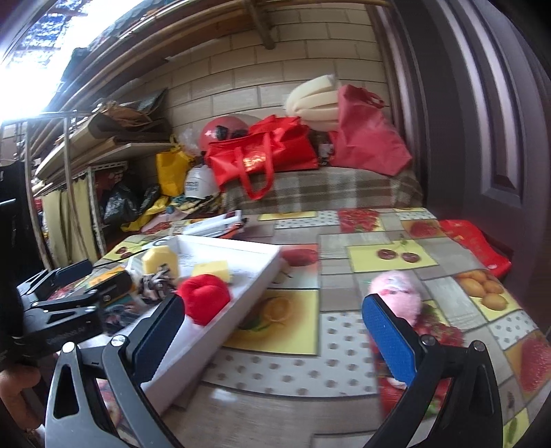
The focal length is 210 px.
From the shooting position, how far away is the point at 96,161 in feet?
2.381

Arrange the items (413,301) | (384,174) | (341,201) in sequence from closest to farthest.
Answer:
1. (413,301)
2. (384,174)
3. (341,201)

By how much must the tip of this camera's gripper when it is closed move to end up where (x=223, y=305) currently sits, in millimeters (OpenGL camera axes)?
(-56, -43, -92)

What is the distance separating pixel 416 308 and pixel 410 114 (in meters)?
0.782

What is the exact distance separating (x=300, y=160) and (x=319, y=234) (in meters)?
0.356

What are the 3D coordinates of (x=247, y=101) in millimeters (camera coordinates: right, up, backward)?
(-134, 687, -947)

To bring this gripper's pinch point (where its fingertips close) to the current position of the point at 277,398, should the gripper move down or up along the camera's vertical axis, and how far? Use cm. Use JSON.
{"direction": "down", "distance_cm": 10.0}

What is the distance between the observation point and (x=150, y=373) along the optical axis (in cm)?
6.2

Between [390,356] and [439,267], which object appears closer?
[390,356]

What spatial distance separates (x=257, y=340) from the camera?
0.208 m

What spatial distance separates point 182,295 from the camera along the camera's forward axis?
21.6 centimetres

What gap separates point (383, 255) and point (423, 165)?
52.1 cm

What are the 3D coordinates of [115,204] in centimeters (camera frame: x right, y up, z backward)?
(-80.1, 15.2, -85.6)

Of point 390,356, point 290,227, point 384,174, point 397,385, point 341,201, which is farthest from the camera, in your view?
point 341,201

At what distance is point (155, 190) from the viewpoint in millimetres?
906

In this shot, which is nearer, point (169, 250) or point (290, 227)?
point (169, 250)

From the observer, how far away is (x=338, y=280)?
11.83 inches

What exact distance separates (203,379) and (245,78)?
47.90 inches

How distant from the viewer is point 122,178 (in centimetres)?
95.3

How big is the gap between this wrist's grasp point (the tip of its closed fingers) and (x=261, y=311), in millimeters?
140

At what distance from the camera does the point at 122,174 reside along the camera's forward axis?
98.2cm

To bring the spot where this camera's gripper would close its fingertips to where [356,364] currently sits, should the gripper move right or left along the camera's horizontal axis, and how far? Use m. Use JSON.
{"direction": "right", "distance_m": 0.077}

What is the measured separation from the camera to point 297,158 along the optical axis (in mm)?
702

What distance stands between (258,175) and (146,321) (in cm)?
68.9

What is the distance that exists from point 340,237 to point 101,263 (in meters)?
0.579

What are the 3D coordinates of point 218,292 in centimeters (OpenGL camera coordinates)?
(-6.1, -6.4, -22.4)

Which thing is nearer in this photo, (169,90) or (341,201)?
(341,201)
